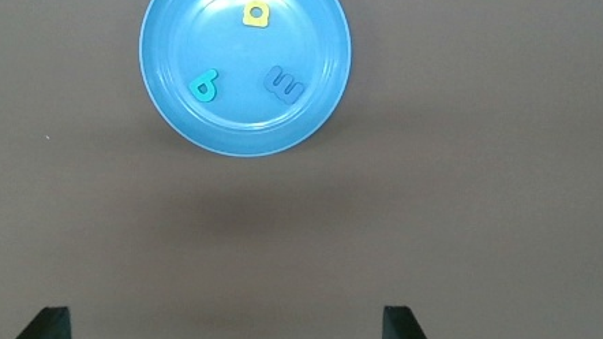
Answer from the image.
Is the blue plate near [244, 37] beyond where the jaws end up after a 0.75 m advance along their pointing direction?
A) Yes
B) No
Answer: B
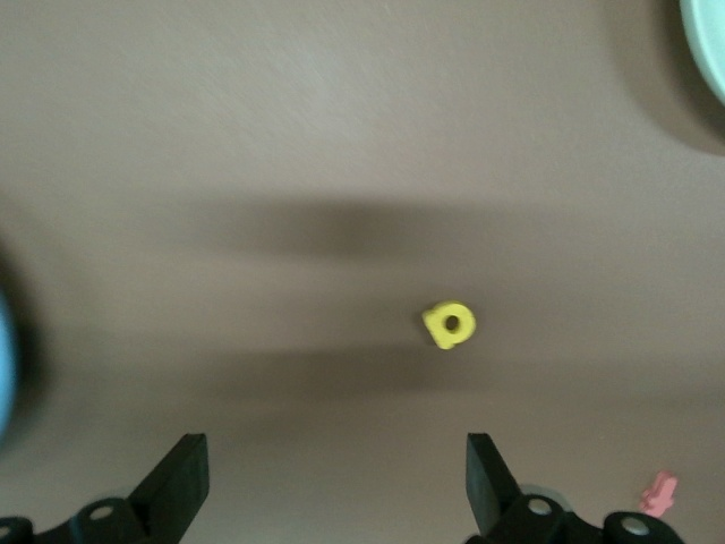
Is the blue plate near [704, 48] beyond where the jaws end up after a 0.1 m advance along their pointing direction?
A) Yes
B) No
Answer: B
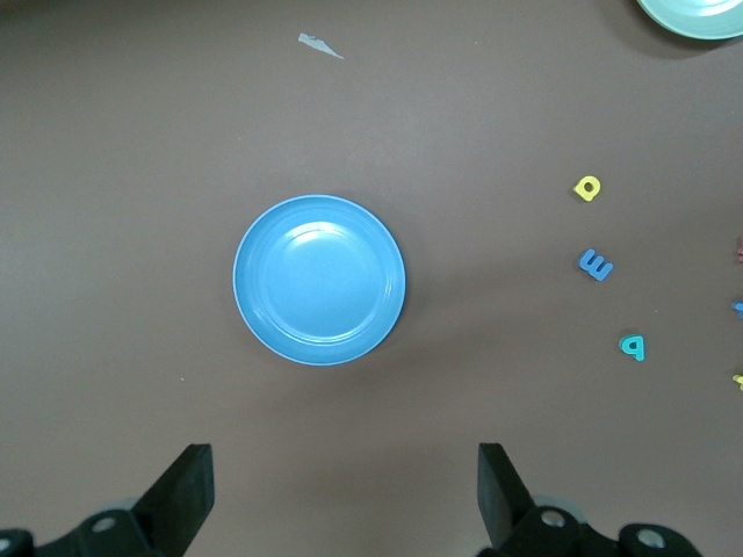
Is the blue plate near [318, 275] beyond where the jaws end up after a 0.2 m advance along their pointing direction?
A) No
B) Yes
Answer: B
